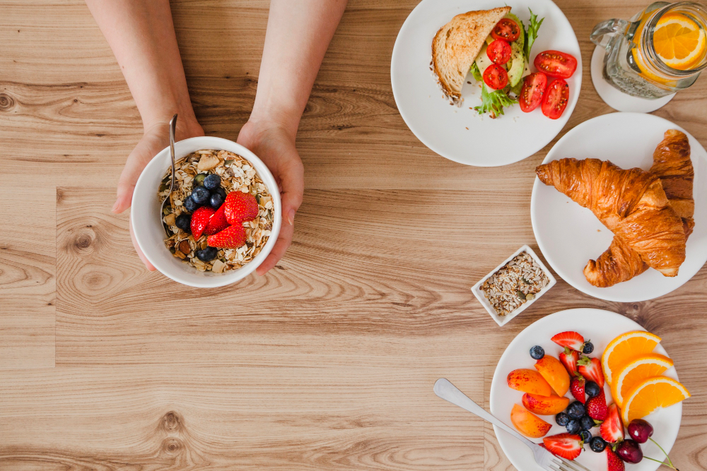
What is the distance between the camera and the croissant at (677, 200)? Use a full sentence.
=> Seen from the camera, the croissant at (677, 200) lies at a depth of 55.1 centimeters.
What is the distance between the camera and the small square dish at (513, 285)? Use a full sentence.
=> Seen from the camera, the small square dish at (513, 285) lies at a depth of 59.2 centimeters.
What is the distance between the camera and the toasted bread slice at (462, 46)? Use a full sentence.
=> Seen from the camera, the toasted bread slice at (462, 46) lies at a depth of 54.3 centimeters.
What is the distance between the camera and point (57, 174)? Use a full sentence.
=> Seen from the camera, point (57, 174) lies at a depth of 61.1 centimeters.
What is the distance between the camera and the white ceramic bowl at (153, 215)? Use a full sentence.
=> Seen from the camera, the white ceramic bowl at (153, 215) lies at a depth of 47.2 centimeters.
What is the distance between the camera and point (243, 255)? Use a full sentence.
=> Seen from the camera, point (243, 255) lies at a depth of 48.0 centimeters.
